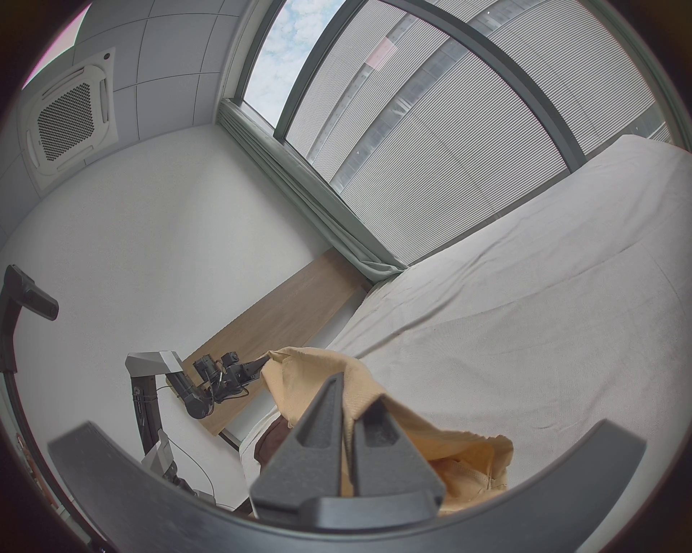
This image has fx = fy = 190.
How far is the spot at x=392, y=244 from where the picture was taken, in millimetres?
Maybe 1344 millimetres.
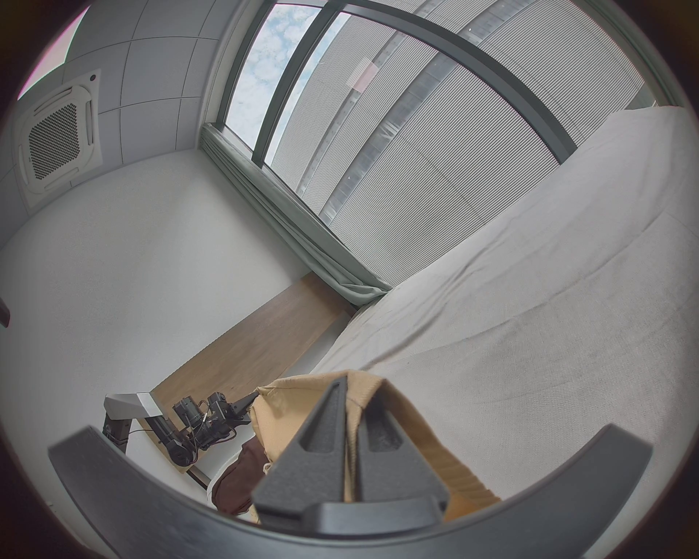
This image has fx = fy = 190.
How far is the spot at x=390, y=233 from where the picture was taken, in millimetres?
Maybe 1126 millimetres.
